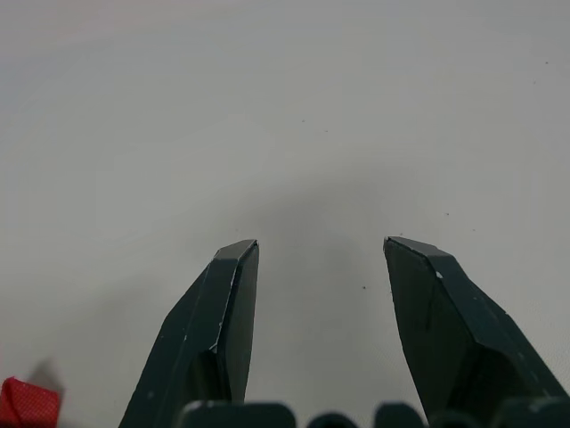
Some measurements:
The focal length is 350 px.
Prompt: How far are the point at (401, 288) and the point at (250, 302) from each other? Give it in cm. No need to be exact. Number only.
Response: 4

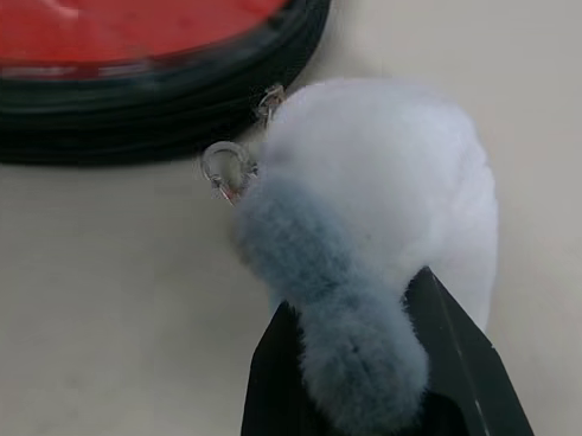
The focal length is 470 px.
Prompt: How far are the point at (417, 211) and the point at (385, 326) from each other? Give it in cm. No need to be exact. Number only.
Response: 3

